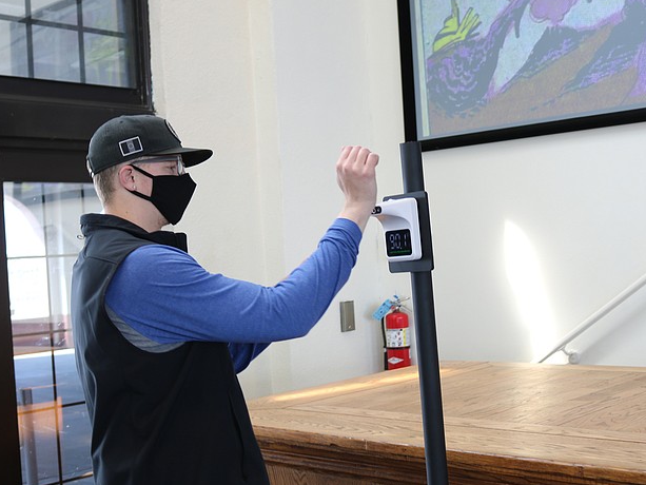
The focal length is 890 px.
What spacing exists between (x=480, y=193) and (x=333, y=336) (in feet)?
2.91

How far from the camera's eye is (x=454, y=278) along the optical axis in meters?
3.92

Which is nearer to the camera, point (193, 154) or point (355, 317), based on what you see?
point (193, 154)

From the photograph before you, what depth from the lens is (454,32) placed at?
388 cm

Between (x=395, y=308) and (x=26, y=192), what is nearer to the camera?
(x=26, y=192)

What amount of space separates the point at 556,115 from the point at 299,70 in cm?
108

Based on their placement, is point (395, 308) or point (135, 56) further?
point (395, 308)

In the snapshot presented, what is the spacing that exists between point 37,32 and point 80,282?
1839 mm

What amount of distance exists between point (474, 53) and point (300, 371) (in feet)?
5.07

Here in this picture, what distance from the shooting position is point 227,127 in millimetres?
3568

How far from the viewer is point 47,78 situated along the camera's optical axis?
10.1ft

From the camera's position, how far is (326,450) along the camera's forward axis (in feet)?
6.37

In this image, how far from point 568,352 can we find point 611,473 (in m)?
2.13

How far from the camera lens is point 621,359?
135 inches

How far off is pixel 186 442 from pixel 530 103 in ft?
8.61

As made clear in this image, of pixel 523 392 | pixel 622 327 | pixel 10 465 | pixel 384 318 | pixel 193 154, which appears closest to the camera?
pixel 193 154

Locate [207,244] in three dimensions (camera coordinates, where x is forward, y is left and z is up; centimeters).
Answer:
(345, 45, -1)

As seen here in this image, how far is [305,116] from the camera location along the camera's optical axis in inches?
149

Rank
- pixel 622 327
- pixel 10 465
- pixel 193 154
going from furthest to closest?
pixel 622 327, pixel 10 465, pixel 193 154

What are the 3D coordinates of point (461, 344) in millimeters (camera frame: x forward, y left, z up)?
(3926, -610, -450)

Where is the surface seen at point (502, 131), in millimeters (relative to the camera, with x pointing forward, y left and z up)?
(3724, -749, 465)

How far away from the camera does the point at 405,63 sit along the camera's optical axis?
403 centimetres

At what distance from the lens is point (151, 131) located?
1.60 m
